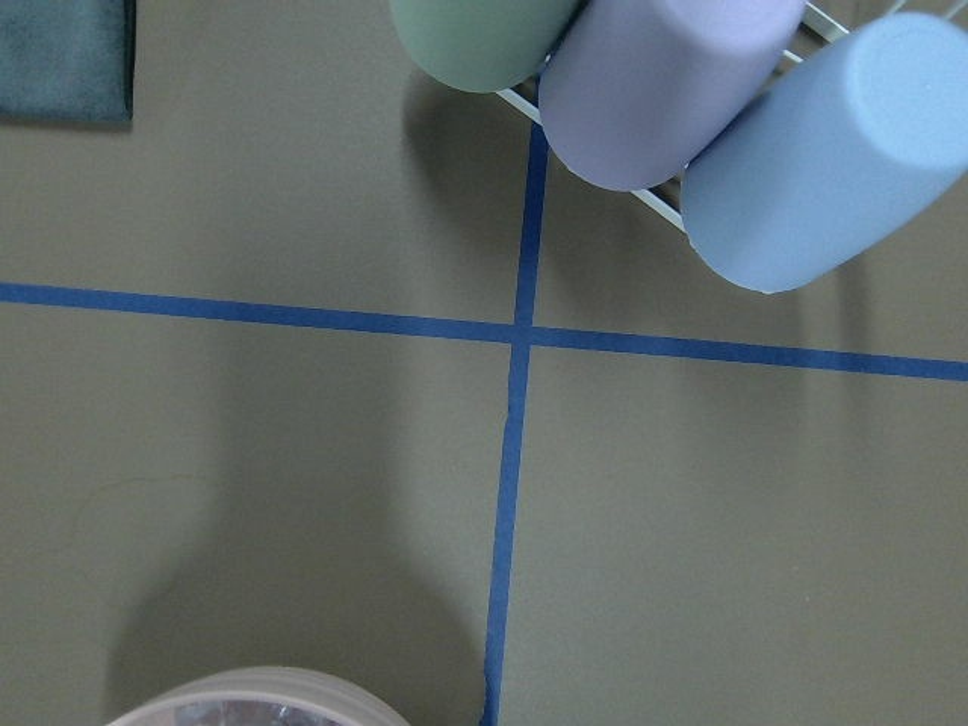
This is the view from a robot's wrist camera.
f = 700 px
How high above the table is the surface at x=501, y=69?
Roughly 8 centimetres.
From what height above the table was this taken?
Roughly 37 centimetres.
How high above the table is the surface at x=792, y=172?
Roughly 13 centimetres.
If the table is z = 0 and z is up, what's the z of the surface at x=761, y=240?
Roughly 10 centimetres.
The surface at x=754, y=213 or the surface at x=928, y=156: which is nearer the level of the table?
The surface at x=754, y=213.
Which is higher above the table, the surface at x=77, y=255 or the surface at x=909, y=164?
The surface at x=909, y=164.
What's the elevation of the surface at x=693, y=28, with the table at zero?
Roughly 16 centimetres.
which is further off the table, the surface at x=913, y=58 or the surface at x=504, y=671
The surface at x=913, y=58.
